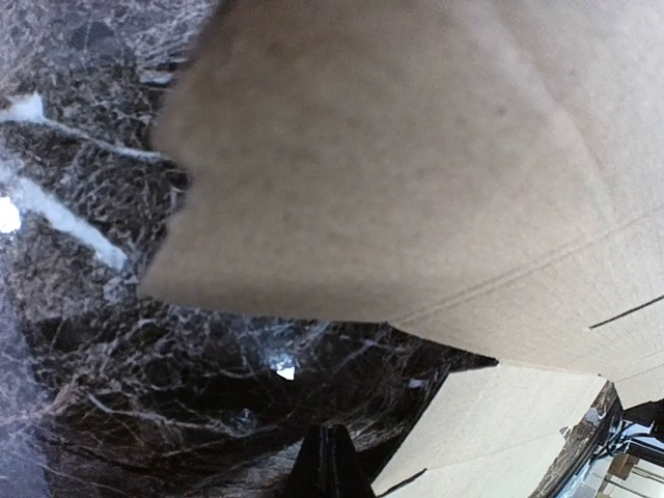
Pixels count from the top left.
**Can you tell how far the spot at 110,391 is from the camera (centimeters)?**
7.0 cm.

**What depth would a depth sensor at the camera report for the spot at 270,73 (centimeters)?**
6.9 cm.

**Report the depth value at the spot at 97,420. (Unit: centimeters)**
6.8 cm.

